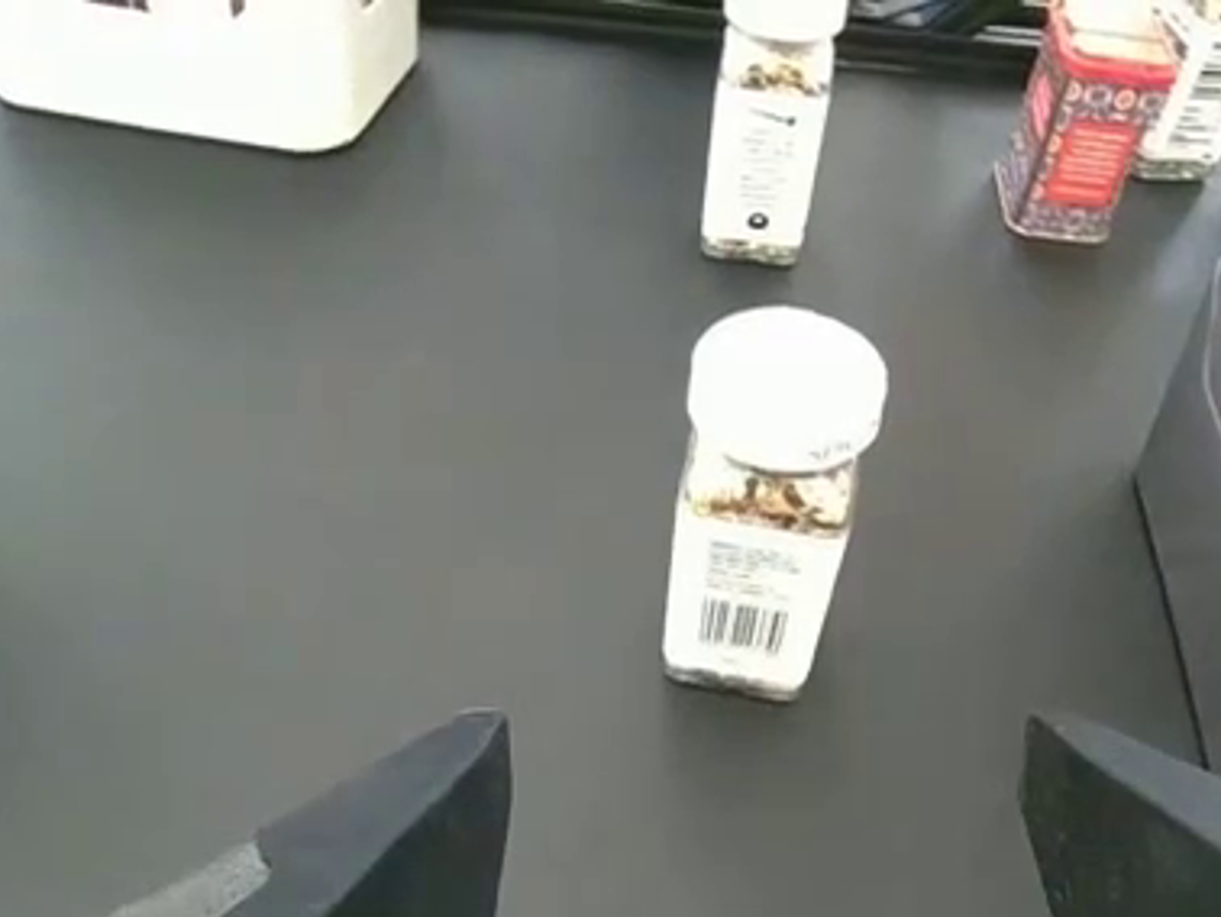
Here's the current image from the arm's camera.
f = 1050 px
**What's the minimum gripper opening that fits around the white-lidded jar at (793,376)?
Options: 2 cm | 4 cm**
4 cm

**From this vantage point, how far off is the white-lidded jar at (793,376)?
Options: 15 cm | 24 cm**
24 cm

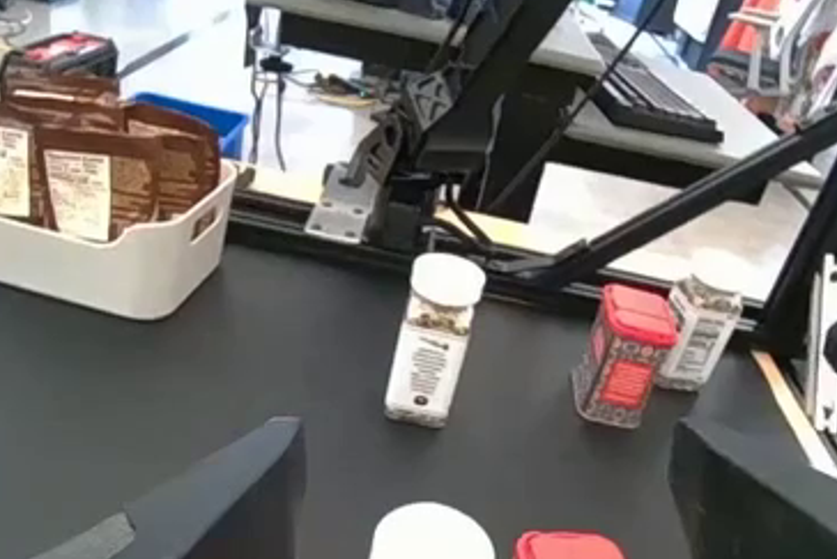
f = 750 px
**From this vantage point, how far off is the white bin at (132,277)?
Options: 51 cm | 89 cm**
51 cm

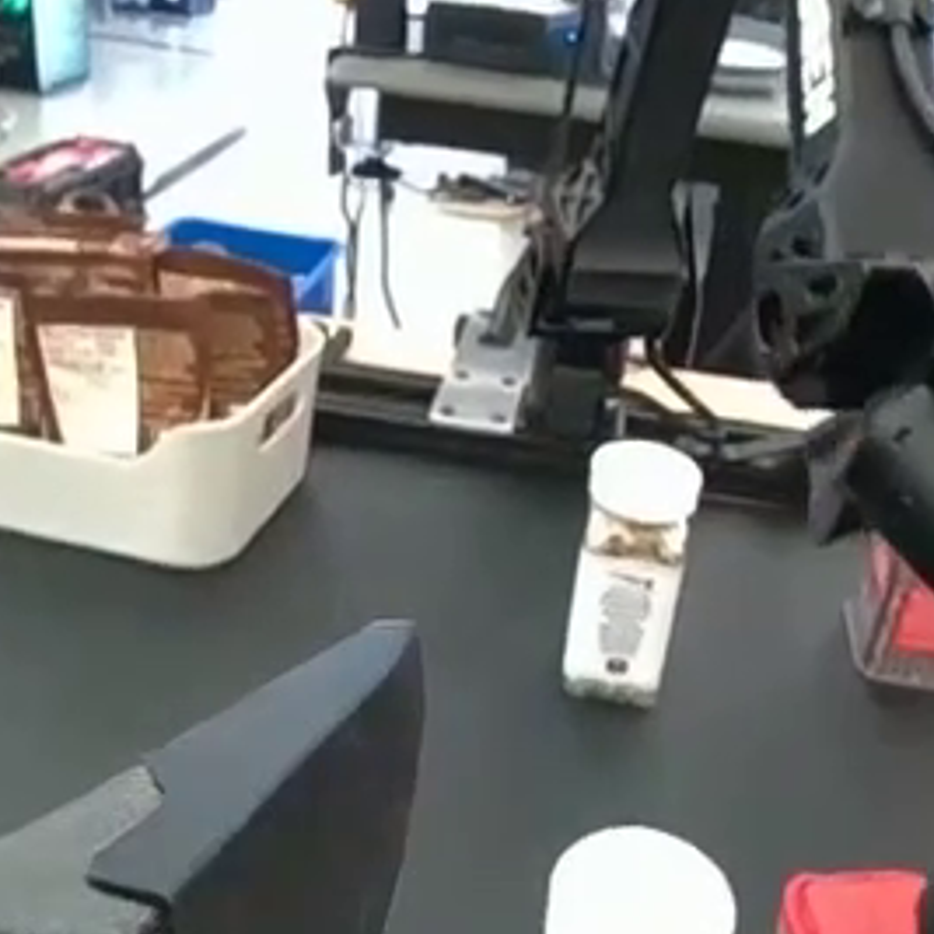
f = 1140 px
**From this vantage point, how far off is the white bin at (169,505)?
Options: 24 cm | 52 cm | 11 cm**
52 cm

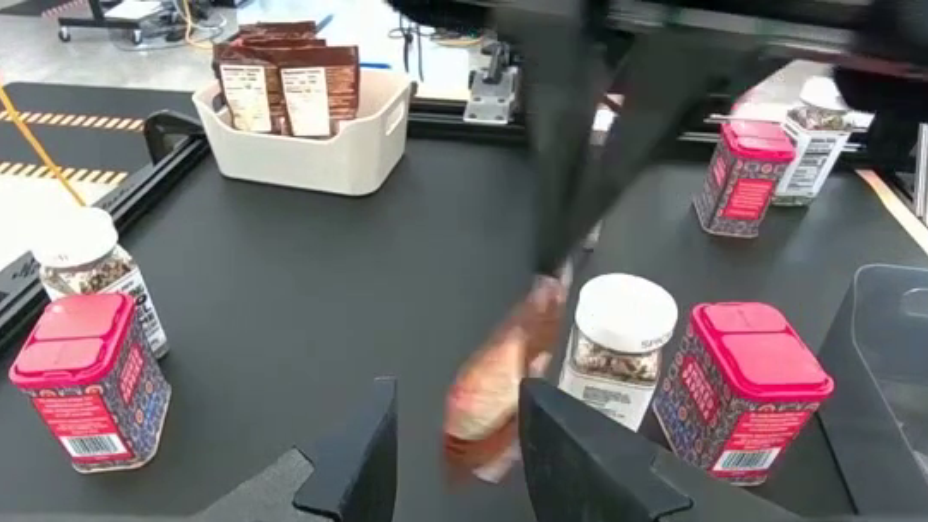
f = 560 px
**From this vantage point, how far off is the brown packet at (319,69)?
Options: 50 cm | 30 cm**
50 cm

